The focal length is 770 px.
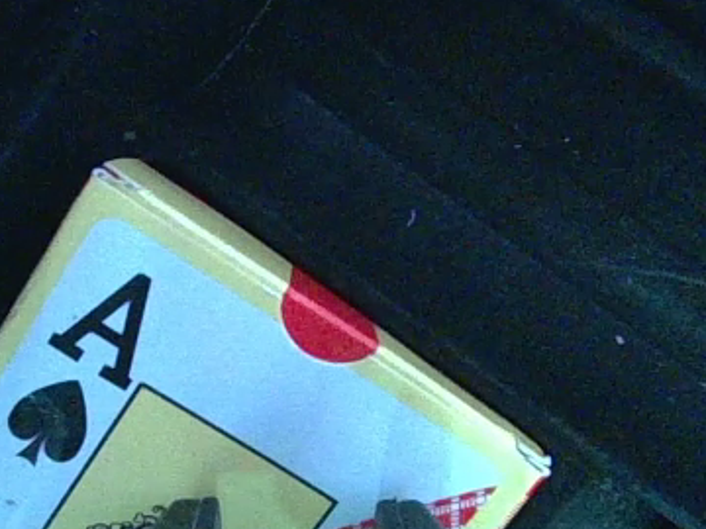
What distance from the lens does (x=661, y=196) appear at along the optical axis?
0.329 ft

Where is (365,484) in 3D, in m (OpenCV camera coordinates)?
(0.001, 0.026, 0.091)

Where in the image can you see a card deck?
(206, 388)

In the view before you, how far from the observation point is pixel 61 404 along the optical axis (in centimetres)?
8.9

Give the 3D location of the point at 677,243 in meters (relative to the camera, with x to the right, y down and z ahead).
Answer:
(0.041, -0.003, 0.101)

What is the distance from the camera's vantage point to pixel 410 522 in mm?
84

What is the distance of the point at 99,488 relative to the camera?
0.09 metres

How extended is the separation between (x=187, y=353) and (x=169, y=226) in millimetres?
15

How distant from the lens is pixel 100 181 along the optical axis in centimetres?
8.8

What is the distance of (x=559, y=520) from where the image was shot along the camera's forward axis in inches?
4.11

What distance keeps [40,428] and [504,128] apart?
71 millimetres

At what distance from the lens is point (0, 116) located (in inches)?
3.68

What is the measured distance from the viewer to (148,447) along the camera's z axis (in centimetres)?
9.0

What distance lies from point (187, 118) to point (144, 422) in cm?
4.2

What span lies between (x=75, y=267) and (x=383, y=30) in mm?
53
